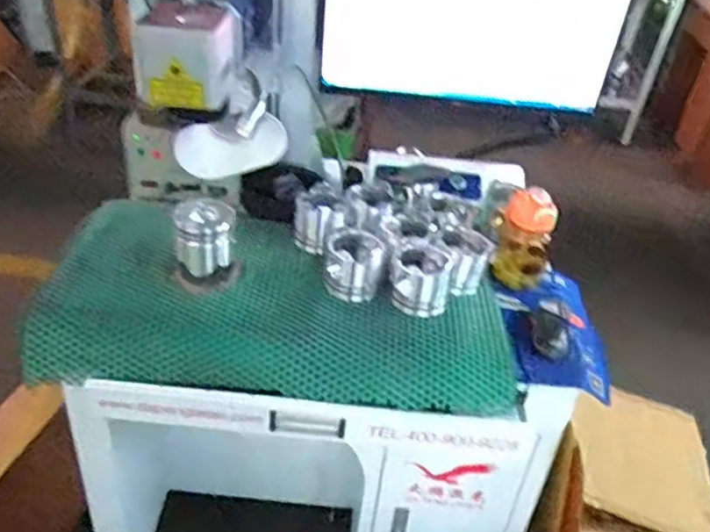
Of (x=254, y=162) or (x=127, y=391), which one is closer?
(x=127, y=391)

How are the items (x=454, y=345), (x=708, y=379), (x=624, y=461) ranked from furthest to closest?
(x=708, y=379), (x=624, y=461), (x=454, y=345)

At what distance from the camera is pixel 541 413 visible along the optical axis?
40.35 inches

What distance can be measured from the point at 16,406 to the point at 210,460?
0.551m

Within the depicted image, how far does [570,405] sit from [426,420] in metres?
0.238

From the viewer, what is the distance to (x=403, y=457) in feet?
3.576

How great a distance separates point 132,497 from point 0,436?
443mm

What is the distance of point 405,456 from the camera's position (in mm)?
1090

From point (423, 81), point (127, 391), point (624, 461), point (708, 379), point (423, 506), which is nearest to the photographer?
point (127, 391)

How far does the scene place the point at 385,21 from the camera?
122.5 centimetres

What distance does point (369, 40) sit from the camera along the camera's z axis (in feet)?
4.044

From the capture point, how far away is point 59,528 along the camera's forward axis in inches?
55.65

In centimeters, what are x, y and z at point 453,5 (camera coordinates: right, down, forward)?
(18.3, -48.5, 125.3)

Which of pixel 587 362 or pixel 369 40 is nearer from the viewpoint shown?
pixel 587 362

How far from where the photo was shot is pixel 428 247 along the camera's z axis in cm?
108.9

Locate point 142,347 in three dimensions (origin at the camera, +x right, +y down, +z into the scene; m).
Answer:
(-0.328, 0.125, 1.036)

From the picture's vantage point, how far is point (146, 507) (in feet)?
4.873

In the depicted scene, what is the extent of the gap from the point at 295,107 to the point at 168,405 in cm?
56.5

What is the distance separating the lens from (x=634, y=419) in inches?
73.11

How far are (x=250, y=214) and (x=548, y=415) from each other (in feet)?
2.170

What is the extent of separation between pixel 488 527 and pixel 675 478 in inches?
33.02

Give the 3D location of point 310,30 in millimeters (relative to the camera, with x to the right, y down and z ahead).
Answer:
(-76, -399, 1137)

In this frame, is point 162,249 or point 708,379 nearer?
point 162,249
